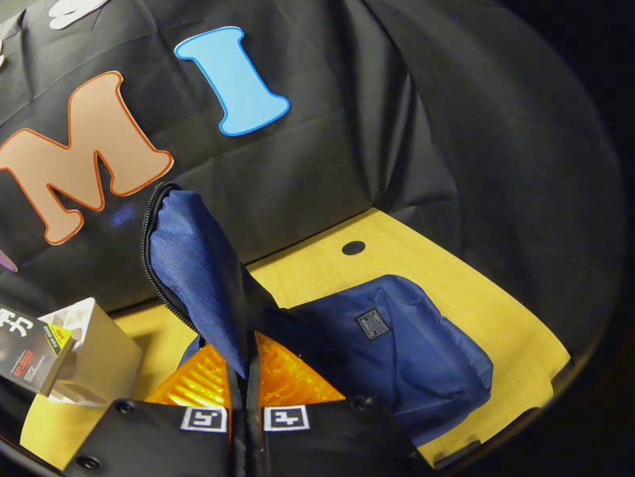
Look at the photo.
Can you tell how far the surface at x=219, y=123 is from the camera?
Answer:
approx. 16.6 inches
Can you tell how far the surface at x=84, y=231 is from the camera?
Answer:
approx. 14.8 inches
Can you tell how far the surface at x=326, y=159 is from the camera?
Answer:
approx. 21.7 inches
Can you tell how far the surface at x=60, y=191 is from the camera?
Answer:
approx. 12.1 inches
